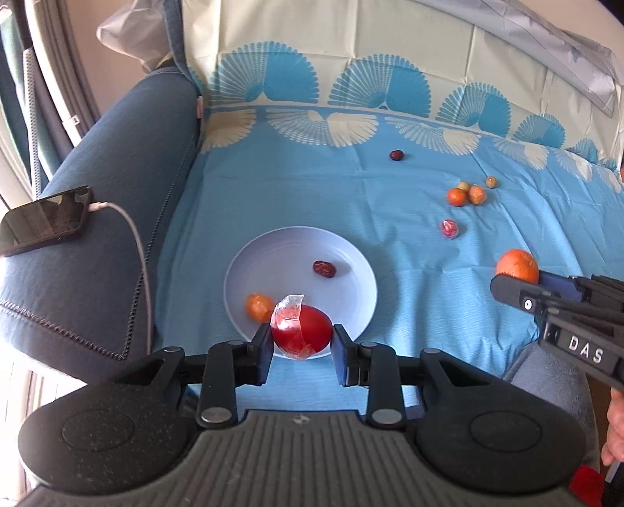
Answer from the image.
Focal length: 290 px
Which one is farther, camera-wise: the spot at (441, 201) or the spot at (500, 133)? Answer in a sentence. For the spot at (441, 201) versus the spot at (500, 133), the deeper object is the spot at (500, 133).
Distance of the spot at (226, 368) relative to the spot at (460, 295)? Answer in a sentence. The direct distance between the spot at (460, 295) and the spot at (226, 368) works out to 39.9 centimeters.
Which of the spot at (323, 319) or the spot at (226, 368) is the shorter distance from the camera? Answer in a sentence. Looking at the spot at (323, 319) and the spot at (226, 368), what sits nearer the lens is the spot at (226, 368).
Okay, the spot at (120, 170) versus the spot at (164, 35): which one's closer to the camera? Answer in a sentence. Of the spot at (120, 170) and the spot at (164, 35), the shallower in depth is the spot at (120, 170).
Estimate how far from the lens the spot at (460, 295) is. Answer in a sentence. By my estimate, the spot at (460, 295) is 38.7 centimeters from the camera.
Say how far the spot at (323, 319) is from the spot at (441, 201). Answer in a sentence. The Euclidean distance from the spot at (323, 319) to the spot at (441, 201) measures 46.5 centimeters.
